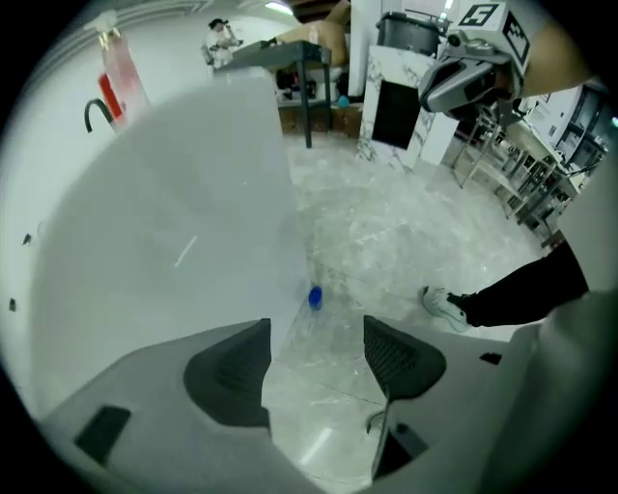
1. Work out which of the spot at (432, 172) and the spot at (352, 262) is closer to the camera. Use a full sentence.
Comparing the spot at (432, 172) and the spot at (352, 262), the smaller distance from the camera belongs to the spot at (352, 262).
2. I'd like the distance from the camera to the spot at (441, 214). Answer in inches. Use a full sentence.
The picture puts the spot at (441, 214) at a depth of 28.9 inches.
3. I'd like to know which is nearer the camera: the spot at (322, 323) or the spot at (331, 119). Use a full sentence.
The nearer to the camera, of the spot at (322, 323) and the spot at (331, 119), is the spot at (322, 323).
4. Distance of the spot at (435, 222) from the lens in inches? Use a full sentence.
The camera's distance to the spot at (435, 222) comes out to 27.8 inches.
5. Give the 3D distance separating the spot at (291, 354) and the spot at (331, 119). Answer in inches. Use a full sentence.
A straight line from the spot at (291, 354) to the spot at (331, 119) would be 73.0 inches long.
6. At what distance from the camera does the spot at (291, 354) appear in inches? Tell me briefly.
The depth of the spot at (291, 354) is 17.5 inches.
